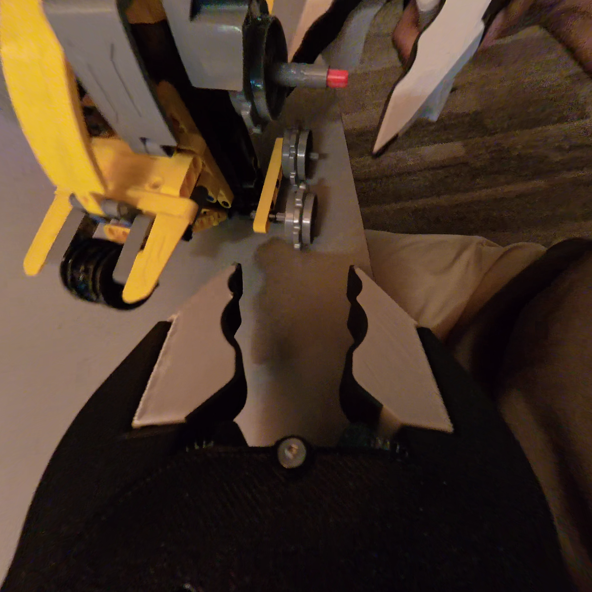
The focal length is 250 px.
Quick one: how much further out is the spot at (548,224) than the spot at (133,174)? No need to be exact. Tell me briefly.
Depth difference is 78 centimetres.
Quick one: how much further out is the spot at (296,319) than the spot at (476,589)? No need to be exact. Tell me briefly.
Depth difference is 12 centimetres.
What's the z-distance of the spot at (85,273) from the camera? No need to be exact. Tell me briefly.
The camera is 10 centimetres from the spot at (85,273).
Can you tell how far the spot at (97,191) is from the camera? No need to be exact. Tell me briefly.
About 9 centimetres from the camera.
